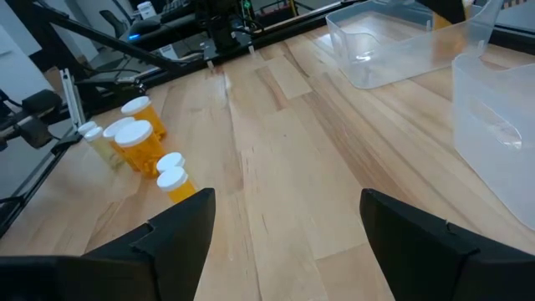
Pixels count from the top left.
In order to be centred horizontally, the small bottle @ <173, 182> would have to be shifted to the right.
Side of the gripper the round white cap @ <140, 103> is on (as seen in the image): left
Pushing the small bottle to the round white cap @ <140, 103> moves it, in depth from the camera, farther
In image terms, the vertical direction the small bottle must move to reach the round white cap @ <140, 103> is up.
